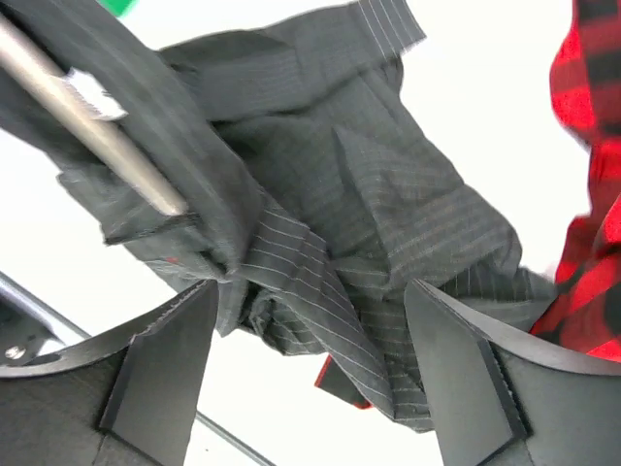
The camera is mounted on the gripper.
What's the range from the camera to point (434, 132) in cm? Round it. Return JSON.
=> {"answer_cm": 42}
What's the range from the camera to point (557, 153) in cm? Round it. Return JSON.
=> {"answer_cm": 39}
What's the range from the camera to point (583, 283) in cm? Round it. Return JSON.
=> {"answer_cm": 27}
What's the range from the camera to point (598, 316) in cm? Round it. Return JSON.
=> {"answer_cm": 23}
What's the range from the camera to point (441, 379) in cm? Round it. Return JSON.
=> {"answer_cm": 11}
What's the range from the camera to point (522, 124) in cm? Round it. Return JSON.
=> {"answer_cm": 40}
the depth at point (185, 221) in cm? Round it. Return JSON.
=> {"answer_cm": 20}
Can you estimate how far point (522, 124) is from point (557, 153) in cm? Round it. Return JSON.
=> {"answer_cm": 5}
